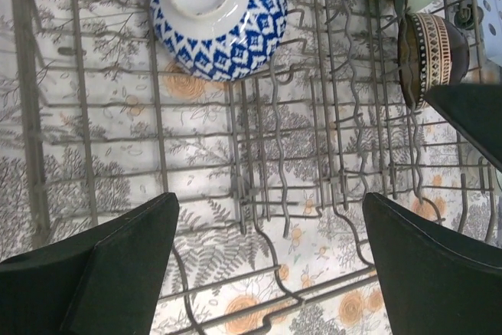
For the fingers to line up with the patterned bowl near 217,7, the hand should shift 4.0 cm left.
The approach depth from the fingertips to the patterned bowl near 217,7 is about 14.4 cm.
